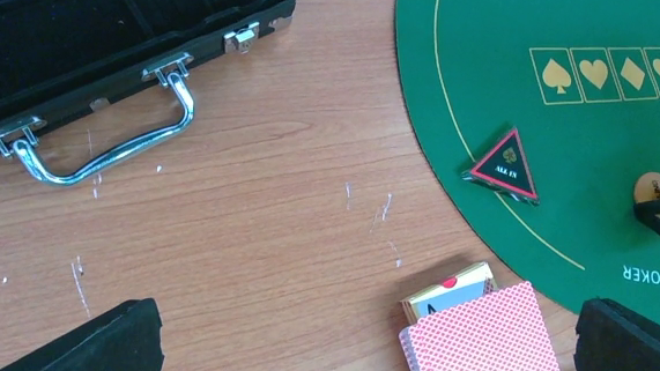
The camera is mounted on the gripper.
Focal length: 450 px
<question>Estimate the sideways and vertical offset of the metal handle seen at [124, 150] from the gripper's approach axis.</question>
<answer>It's 155 mm left and 40 mm down.</answer>
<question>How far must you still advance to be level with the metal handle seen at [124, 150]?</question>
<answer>I'd say 189 mm.</answer>
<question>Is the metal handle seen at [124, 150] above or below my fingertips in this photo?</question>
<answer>The metal handle seen at [124, 150] appears above the fingertips in the photo.</answer>
